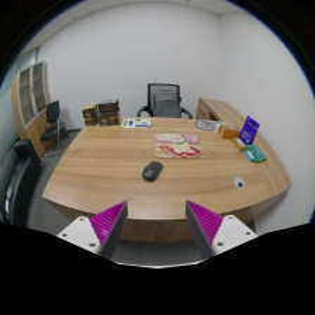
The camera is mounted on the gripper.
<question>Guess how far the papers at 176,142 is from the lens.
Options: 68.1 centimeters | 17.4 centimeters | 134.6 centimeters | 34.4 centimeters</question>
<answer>68.1 centimeters</answer>
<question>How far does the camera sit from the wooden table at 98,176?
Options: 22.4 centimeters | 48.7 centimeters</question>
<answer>48.7 centimeters</answer>
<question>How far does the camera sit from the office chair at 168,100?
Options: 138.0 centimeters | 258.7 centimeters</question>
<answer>138.0 centimeters</answer>
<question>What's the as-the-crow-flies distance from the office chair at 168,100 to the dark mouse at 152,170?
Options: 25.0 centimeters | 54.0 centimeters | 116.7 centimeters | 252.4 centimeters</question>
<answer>116.7 centimeters</answer>
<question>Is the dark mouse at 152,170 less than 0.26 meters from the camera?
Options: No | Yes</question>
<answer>No</answer>
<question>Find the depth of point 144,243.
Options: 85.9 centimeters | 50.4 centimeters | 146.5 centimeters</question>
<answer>85.9 centimeters</answer>
